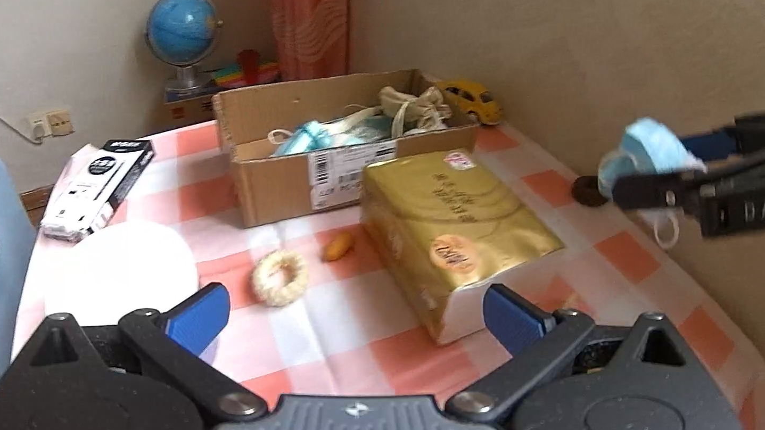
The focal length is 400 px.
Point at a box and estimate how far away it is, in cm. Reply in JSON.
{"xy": [276, 176], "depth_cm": 30.2}
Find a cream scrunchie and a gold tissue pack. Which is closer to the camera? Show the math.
Cream scrunchie: pixel (281, 278), depth ≈ 28.0 cm
Gold tissue pack: pixel (452, 230), depth ≈ 24.3 cm
Compare the depths: 24.3 < 28.0
Answer: gold tissue pack
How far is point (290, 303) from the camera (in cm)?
27.0
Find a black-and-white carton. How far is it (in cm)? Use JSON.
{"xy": [95, 187], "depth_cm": 33.8}
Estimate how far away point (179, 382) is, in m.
0.065
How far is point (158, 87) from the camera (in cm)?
114.2
